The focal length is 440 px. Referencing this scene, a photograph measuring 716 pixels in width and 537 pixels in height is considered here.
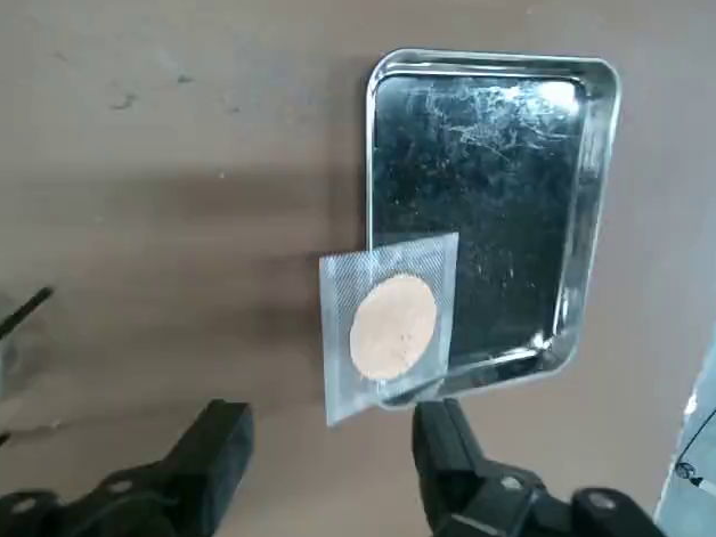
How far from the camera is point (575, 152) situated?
0.358m

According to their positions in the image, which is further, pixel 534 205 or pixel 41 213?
pixel 534 205

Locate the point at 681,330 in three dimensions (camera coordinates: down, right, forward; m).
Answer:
(0.068, 0.356, 0.476)

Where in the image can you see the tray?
(588,213)

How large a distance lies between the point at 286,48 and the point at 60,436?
0.294m

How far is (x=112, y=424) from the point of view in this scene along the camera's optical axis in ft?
1.002

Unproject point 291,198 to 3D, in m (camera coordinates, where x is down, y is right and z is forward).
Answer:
(-0.047, -0.045, 0.298)

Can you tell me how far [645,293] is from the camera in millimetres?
440

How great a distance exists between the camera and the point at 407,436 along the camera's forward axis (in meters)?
0.396

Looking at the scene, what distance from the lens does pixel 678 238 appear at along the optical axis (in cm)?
43.1

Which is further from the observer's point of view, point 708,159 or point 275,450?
point 708,159

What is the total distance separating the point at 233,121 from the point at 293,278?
0.111m

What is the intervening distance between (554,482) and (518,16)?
0.469 meters

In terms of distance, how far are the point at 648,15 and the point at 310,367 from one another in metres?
0.382

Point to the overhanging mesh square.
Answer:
(389,324)

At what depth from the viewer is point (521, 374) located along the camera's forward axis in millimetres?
393

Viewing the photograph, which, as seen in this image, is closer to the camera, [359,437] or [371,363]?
[371,363]

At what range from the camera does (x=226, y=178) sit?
281mm

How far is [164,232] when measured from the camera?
0.279m
